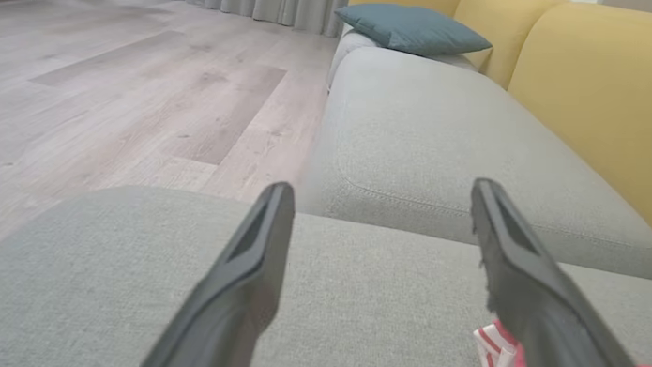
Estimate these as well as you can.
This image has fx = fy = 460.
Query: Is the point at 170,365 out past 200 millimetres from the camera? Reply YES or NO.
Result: NO
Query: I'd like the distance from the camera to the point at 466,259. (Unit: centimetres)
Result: 45.0 centimetres
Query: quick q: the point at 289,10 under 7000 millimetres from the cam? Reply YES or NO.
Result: YES
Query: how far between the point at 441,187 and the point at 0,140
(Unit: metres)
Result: 1.126 metres
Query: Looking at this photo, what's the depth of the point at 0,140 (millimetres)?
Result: 1207 millimetres
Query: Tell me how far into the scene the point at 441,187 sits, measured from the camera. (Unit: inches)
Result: 25.4 inches
